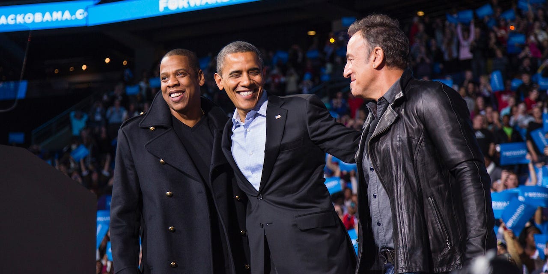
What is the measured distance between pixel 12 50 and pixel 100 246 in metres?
6.12

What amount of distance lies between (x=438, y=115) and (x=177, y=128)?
1.36 metres

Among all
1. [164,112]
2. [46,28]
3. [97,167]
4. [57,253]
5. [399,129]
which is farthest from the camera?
[46,28]

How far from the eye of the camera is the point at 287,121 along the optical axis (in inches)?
102

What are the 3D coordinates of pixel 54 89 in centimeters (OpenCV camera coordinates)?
(-697, -151, 1948)

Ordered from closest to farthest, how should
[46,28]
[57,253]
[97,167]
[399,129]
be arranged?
[399,129] < [57,253] < [97,167] < [46,28]

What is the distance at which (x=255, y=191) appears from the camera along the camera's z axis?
2551mm

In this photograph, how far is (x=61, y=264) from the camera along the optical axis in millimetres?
2387

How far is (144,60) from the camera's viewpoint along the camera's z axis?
60.0 feet

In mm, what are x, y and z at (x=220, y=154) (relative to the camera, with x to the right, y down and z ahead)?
(-234, 78, 2695)

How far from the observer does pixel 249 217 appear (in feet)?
8.49

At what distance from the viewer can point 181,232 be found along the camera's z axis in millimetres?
2670

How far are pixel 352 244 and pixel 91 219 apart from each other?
3.55ft

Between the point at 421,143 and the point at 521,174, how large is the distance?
6353 millimetres

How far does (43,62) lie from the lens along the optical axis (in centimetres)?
1967

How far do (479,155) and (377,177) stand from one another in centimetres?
34

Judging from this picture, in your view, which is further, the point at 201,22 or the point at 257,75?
the point at 201,22

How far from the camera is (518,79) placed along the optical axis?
938 centimetres

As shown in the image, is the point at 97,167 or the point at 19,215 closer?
the point at 19,215

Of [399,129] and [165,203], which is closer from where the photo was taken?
[399,129]

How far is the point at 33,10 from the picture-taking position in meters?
16.8

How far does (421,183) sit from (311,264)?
666 mm

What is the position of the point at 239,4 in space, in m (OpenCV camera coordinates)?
(-0.82, -3.17, 14.73)
